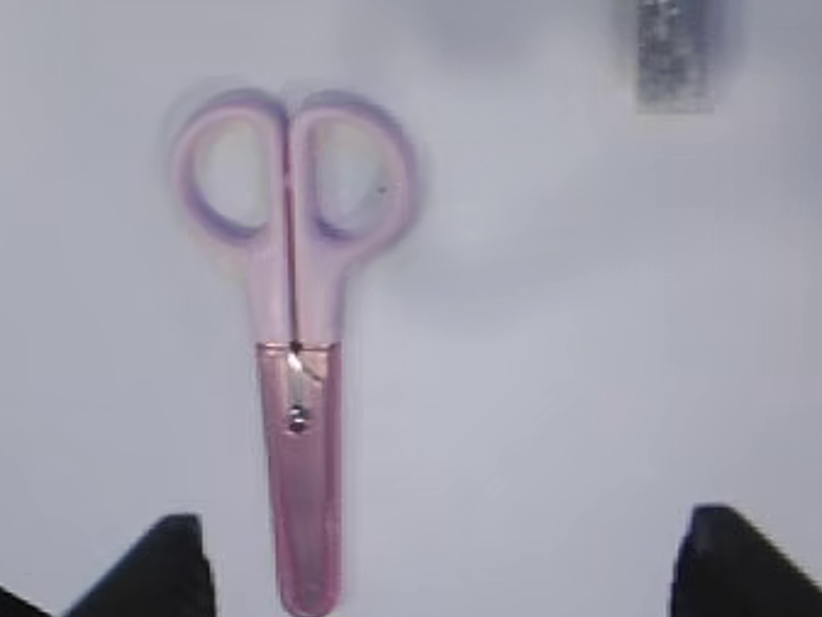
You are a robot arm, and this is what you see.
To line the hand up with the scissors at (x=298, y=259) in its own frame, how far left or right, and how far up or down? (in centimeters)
left 3 centimeters and down 3 centimeters

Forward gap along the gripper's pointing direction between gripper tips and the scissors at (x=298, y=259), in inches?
around 6 inches

